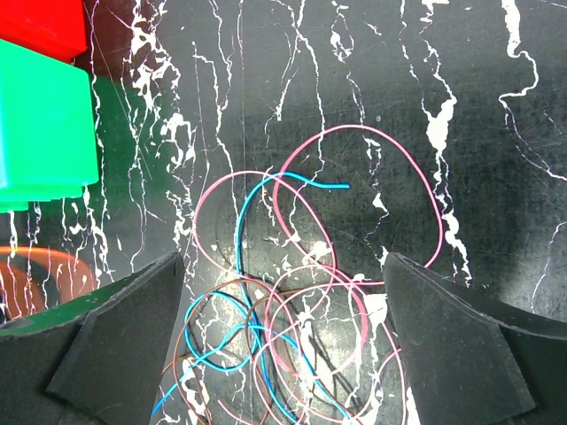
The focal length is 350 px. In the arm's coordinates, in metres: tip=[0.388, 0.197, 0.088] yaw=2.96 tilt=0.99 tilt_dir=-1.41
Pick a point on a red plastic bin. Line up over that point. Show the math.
Red plastic bin: at (48, 27)
Spot straight below the gripper: (338, 251)
Gap right in the picture ≈ -0.227 m
Gap up in the picture ≈ 0.179 m
Picture right, in the arm's axes = (cos(yaw), sin(yaw)) = (cos(2.96), sin(2.96)) = (-0.984, 0.181)
Picture up, in the arm's axes = (-sin(yaw), cos(yaw)) = (-0.181, -0.984)
Move = gap right * picture right + gap up * picture up = -0.227 * (-0.984, 0.181) + 0.179 * (-0.181, -0.984) = (0.191, -0.217) m
New position = tip + move = (0.388, 0.197) + (0.191, -0.217) = (0.579, -0.020) m
Length of the move = sqrt(0.191^2 + (-0.217)^2) = 0.289 m
Lined up already (within 0.02 m)? 0.289 >= 0.02, so no
